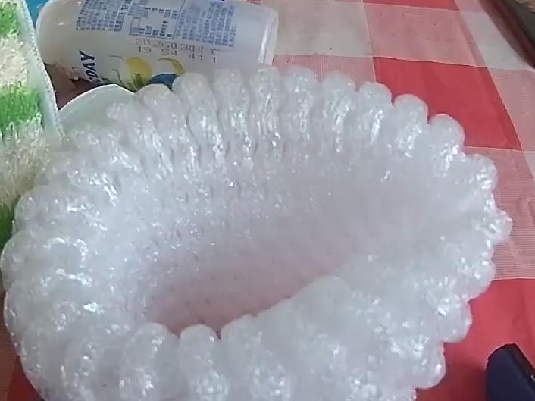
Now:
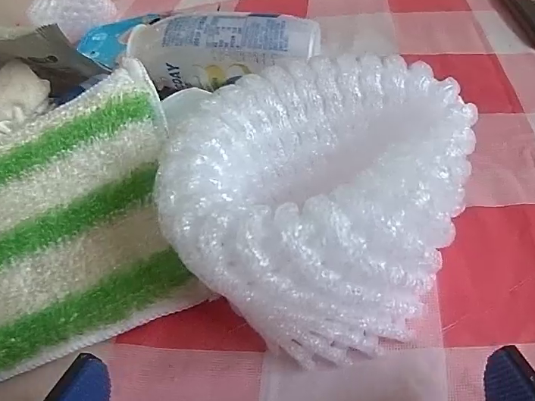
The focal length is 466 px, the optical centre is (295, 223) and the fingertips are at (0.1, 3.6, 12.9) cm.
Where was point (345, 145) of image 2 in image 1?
[303, 211]
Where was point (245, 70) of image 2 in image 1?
[178, 67]
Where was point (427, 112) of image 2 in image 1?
[422, 189]
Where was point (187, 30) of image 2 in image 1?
[108, 10]
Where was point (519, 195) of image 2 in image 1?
[515, 266]
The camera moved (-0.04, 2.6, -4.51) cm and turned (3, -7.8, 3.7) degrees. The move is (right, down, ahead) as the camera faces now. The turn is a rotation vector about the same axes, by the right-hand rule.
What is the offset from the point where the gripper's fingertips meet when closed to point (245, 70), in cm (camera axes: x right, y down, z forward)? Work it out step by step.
Match in image 1: (178, 67)
Lens distortion: large, but it has little effect on this depth
Corrected for the turn = (178, 67) rotated by (-3, 7.8, -3.7) degrees = (236, 103)
Parallax in y = 103 - 70 = 33 px
Pixels from centre = 103 - 223 = -120 px
Depth = (focal length * move down - pixels from centre * move ahead) / parallax = (466 * 2.6 - (-120) * (-4.51)) / 33 = (1211.6 - 541.2) / 33 = 670.4 / 33 = 20.3 cm
Right of the camera ≈ -2.3 cm
Down from the camera ≈ -7.0 cm
Offset = (right, down, depth) - fingertips = (-2.3, -7.0, 20.3) - (0.1, 3.6, 12.9) = (-2.4, -10.6, 7.4) cm
Between the fingers? no
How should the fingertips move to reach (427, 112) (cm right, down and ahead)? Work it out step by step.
Match in image 1: (422, 189)
Lens distortion: small
Corrected for the turn = (422, 189) rotated by (-3, 7.8, -3.7) degrees = (491, 202)
Parallax in y = 202 - 112 = 90 px
Pixels from centre = 202 - 223 = -21 px
Depth = (focal length * move down - pixels from centre * move ahead) / parallax = (466 * 2.6 - (-21) * (-4.51)) / 90 = (1211.6 - 94.71) / 90 = 1116.89 / 90 = 12.4 cm
Right of the camera ≈ 3.7 cm
Down from the camera ≈ -3.1 cm
Offset = (right, down, depth) - fingertips = (3.7, -3.1, 12.4) - (0.1, 3.6, 12.9) = (3.6, -6.7, -0.5) cm
Between the fingers? no
